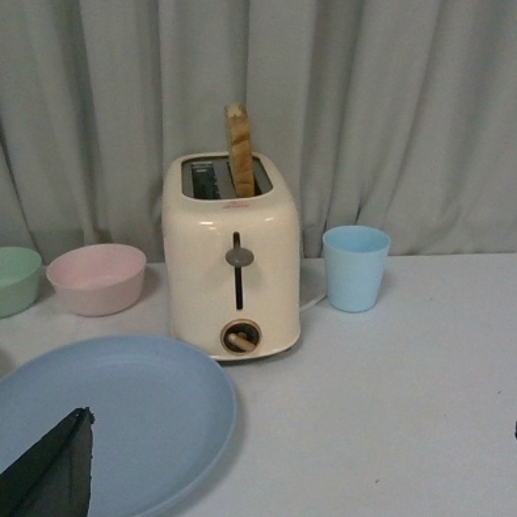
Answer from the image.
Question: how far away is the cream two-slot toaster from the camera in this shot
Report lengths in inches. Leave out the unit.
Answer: 18.2

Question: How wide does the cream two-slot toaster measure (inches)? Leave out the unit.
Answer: 4.9

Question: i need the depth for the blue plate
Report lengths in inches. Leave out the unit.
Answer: 19.0

